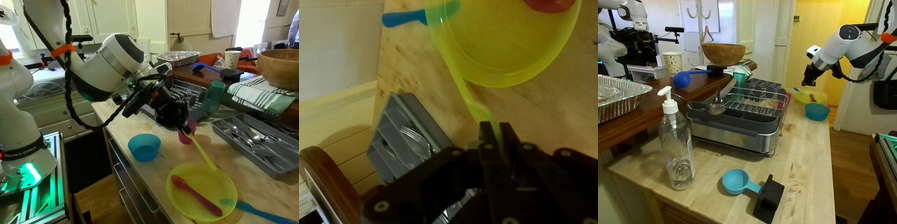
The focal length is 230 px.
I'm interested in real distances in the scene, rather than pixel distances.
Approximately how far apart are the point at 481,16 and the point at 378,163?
42.4cm

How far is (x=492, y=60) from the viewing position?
28.8 centimetres

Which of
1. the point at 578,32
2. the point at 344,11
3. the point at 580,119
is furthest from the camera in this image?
the point at 344,11

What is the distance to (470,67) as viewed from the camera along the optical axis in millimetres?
305

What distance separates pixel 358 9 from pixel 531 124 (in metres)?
1.873

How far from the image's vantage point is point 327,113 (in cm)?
86.5

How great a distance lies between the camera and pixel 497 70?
28.6cm

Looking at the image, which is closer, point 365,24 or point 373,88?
point 373,88

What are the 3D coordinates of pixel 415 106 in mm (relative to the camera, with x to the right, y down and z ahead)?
(-59, -10, 413)

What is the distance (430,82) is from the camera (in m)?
0.390

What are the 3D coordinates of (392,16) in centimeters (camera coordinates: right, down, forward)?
(-9.3, -15.9, 38.3)

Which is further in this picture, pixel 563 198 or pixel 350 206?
pixel 350 206

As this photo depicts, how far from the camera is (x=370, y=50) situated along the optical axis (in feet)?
6.768

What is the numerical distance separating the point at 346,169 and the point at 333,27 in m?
1.389

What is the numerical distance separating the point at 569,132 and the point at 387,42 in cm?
34.4

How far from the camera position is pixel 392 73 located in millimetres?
457

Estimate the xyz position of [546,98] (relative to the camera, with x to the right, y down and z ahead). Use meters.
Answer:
(0.112, -0.016, 0.260)

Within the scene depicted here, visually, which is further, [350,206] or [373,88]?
[373,88]

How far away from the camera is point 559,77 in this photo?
0.795 ft

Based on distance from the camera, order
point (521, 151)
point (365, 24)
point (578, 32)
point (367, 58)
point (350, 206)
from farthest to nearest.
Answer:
point (367, 58)
point (365, 24)
point (350, 206)
point (578, 32)
point (521, 151)

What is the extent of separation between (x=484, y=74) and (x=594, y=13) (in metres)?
0.130

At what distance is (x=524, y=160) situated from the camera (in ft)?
0.373

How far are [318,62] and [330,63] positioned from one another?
9.7cm
